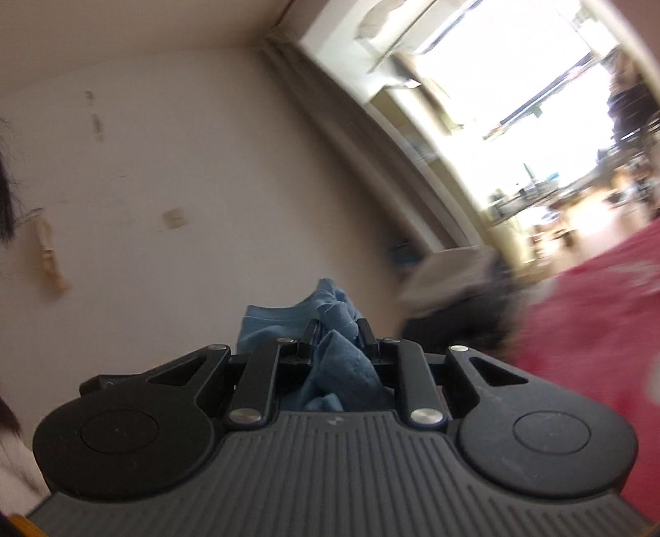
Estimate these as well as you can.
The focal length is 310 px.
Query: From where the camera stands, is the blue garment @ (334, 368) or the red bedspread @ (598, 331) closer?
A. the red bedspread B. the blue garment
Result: B
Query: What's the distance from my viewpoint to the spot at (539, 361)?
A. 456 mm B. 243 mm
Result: A
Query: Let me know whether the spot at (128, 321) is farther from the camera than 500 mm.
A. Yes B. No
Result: A
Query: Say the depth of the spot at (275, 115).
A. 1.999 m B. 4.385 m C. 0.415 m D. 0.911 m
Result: A
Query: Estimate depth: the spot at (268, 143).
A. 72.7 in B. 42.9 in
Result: A
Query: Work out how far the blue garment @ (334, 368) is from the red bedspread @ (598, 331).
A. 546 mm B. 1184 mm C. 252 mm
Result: A
